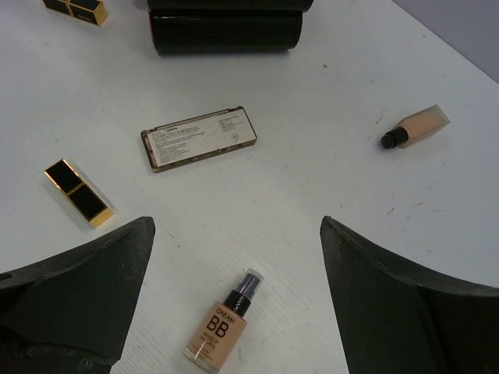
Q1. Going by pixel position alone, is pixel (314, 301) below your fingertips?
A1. Yes.

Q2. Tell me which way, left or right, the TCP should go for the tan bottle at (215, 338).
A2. The answer is left.

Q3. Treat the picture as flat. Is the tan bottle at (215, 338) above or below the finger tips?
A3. The tan bottle at (215, 338) appears below the finger tips in the picture.

